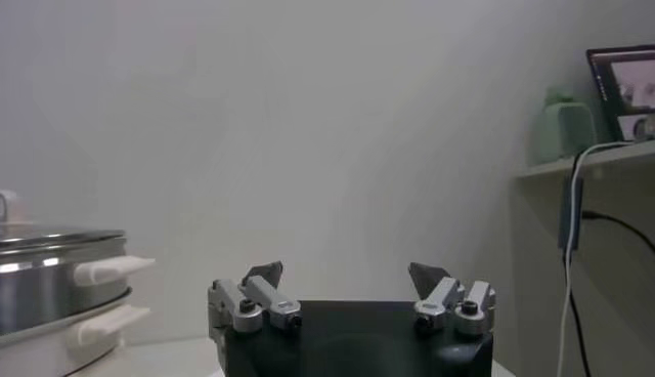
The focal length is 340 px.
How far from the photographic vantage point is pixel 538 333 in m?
0.764

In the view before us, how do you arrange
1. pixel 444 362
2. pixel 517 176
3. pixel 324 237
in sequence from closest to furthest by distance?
pixel 444 362
pixel 324 237
pixel 517 176

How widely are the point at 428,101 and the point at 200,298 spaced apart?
2.185 ft

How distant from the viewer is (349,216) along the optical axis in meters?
0.741

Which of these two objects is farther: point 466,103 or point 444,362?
point 466,103

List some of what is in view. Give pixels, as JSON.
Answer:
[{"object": "cable", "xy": [574, 206]}]

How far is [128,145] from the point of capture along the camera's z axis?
70.7cm

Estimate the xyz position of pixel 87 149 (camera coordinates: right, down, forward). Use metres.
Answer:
(-0.514, -0.086, 0.700)

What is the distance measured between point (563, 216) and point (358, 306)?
0.572 meters

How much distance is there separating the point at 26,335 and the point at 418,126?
728 mm

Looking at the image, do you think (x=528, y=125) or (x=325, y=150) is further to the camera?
(x=528, y=125)

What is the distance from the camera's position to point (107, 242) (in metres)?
0.398

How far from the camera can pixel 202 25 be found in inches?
29.23

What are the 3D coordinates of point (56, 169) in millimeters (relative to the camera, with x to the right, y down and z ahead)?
(-573, -43, 693)

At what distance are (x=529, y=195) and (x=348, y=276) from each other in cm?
47.2

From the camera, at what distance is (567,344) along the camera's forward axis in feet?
2.481

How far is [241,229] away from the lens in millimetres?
713

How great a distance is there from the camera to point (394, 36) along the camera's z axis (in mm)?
787
